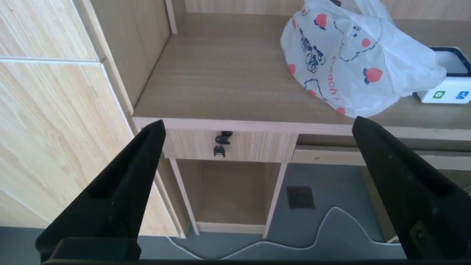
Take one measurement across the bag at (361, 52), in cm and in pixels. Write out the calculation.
Actual span ≈ 16.4 cm
Edges: (319, 98), (391, 21)
Span in pixels = sqrt((391 - 319)^2 + (98 - 21)^2) = 105 px
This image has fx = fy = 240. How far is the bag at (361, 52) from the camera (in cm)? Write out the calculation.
Depth = focal length * actual span / span in pixels = 240 * 16.4 / 105 = 37.5 cm
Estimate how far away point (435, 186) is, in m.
0.082
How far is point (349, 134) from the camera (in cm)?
46.5
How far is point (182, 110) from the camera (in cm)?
46.9
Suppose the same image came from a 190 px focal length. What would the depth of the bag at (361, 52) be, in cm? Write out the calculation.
Depth = focal length * actual span / span in pixels = 190 * 16.4 / 105 = 29.7 cm
